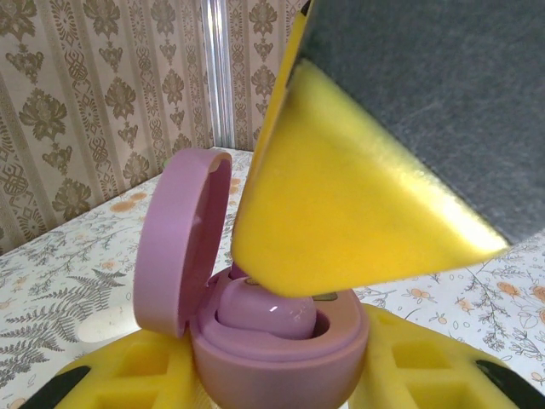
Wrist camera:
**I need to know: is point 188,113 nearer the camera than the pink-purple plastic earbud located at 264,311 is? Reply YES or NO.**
NO.

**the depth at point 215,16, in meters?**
0.75 meters.

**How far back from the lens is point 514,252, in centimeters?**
44 centimeters.

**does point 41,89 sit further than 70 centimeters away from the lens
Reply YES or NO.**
NO.

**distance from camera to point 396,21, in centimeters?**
4 centimeters.

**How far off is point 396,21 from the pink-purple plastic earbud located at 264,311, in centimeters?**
5 centimeters.

